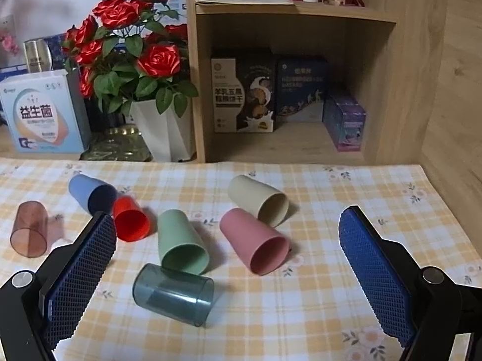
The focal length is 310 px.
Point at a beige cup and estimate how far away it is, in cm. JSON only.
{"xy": [258, 198], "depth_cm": 49.3}
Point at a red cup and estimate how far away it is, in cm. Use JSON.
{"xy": [131, 222], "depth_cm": 50.5}
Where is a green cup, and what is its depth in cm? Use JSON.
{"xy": [178, 236], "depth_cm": 41.8}
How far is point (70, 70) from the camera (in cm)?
64.1
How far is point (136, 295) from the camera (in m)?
0.34
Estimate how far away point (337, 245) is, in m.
0.47
